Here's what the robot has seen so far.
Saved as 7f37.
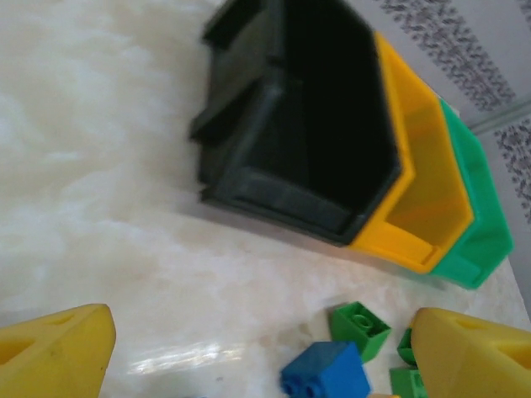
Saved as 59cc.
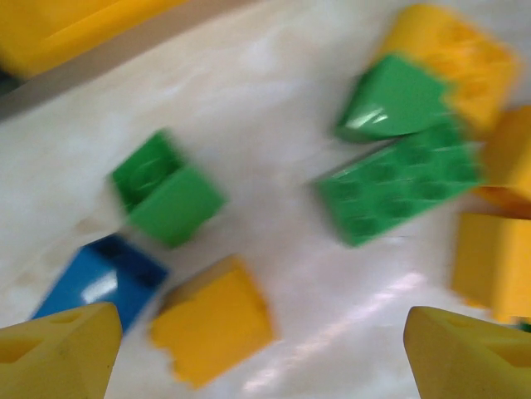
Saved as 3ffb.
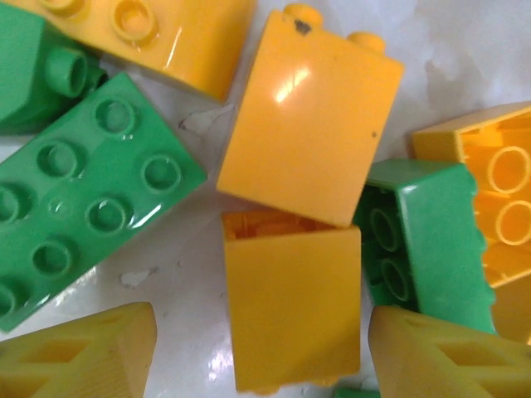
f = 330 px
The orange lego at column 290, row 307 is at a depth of 77 millimetres.
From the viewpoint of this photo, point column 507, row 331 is 107 millimetres away.
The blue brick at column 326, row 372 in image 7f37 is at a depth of 180 millimetres.
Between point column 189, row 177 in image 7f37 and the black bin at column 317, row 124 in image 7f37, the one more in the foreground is point column 189, row 177 in image 7f37.
